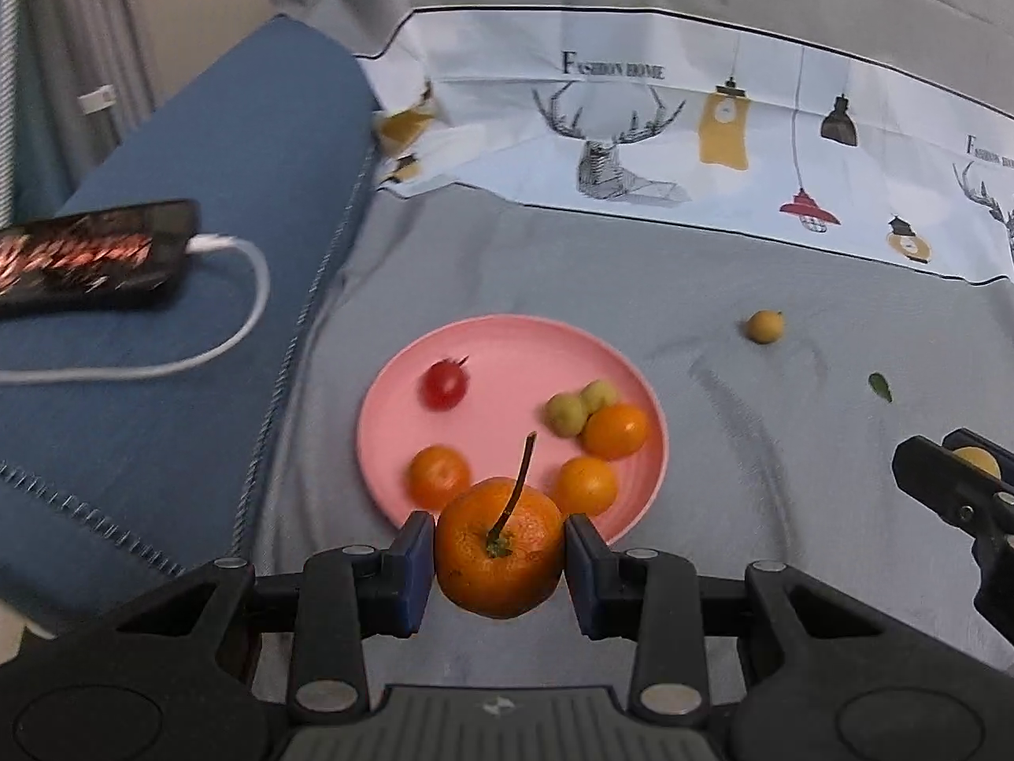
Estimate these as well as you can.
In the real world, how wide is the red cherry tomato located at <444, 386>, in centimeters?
3.5 centimeters.
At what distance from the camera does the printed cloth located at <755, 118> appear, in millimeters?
640 millimeters.
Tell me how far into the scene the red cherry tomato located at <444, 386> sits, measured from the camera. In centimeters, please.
40.2 centimeters.
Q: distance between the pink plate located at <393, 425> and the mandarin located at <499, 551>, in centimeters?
26.4 centimeters.
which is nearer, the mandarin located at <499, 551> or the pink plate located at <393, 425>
The mandarin.
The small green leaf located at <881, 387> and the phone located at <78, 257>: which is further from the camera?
The small green leaf.
